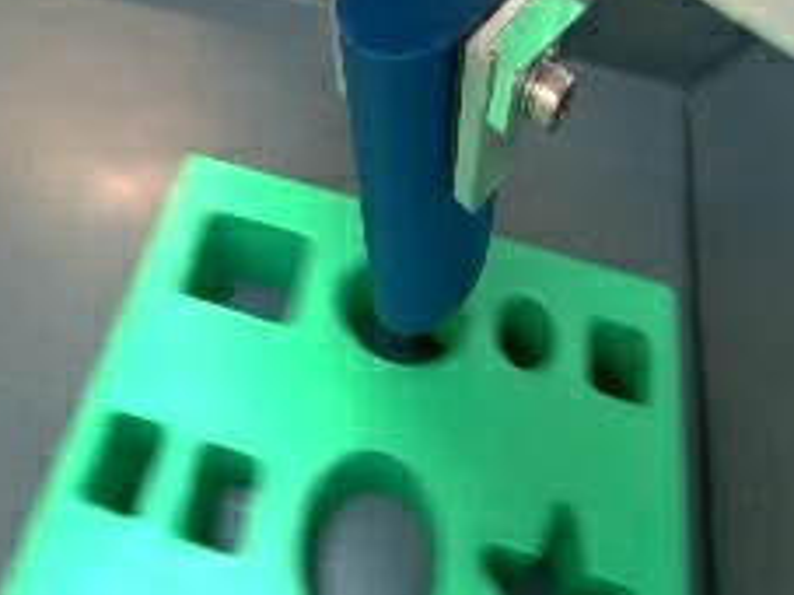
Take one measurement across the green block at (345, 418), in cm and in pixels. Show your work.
Actual span: about 24.1 cm
Endpoints: (78, 418), (680, 418)
Apparent span = 680 - 78 = 602 px
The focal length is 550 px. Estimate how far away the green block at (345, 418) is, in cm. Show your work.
Depth = focal length * actual span / apparent span = 550 * 24.1 / 602 = 22.0 cm
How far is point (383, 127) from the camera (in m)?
0.127
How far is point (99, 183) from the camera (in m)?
0.323
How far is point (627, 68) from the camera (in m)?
0.363
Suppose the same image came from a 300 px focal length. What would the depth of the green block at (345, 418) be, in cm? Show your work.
Depth = focal length * actual span / apparent span = 300 * 24.1 / 602 = 12.0 cm
